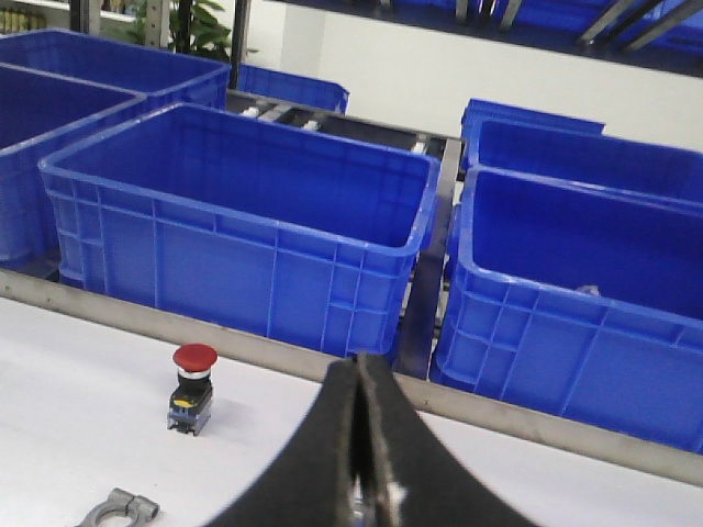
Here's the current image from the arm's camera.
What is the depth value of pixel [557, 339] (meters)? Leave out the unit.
0.542
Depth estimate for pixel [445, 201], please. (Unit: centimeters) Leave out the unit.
104.5
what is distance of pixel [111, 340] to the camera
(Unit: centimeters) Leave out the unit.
62.5
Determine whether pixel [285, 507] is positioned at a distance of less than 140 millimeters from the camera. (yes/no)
yes
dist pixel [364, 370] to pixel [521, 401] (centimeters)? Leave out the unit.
53.5
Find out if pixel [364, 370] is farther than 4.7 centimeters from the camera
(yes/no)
yes
